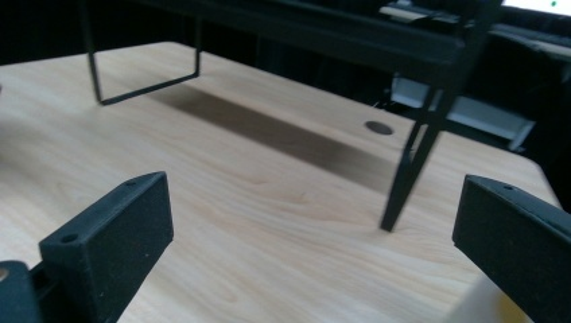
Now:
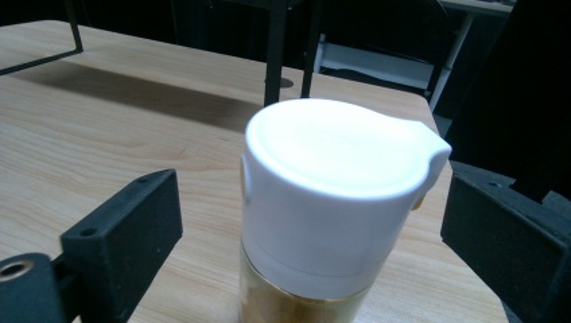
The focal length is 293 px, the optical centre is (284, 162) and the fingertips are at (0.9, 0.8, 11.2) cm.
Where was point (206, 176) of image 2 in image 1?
[329, 228]
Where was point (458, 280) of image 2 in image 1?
out of view
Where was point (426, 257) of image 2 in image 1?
out of view
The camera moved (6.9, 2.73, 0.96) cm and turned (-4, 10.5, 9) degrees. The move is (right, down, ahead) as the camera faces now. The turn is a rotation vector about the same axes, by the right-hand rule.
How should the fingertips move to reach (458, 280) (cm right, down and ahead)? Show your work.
Same point in image 1: out of view, so can't triangulate
Estimated depth: about 25.5 cm
Right of the camera: about 15.3 cm
Down from the camera: about 10.4 cm
From the fingertips = (right, down, depth) - fingertips = (15.3, 10.4, 25.5) - (0.9, 0.8, 11.2) = (14.4, 9.6, 14.3) cm
Between the fingers? no
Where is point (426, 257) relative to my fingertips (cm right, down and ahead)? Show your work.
Same point in image 1: out of view, so can't triangulate
Estimated depth: about 27.2 cm
Right of the camera = (x - centre x) * depth / focal length = (426 - 284) * 27.2 / 293 = 13.2 cm
Down from the camera = (y - centre y) * depth / focal length = (257 - 162) * 27.2 / 293 = 8.8 cm
From the fingertips = (right, down, depth) - fingertips = (13.2, 8.8, 27.2) - (0.9, 0.8, 11.2) = (12.3, 8.0, 16.0) cm
Between the fingers? no
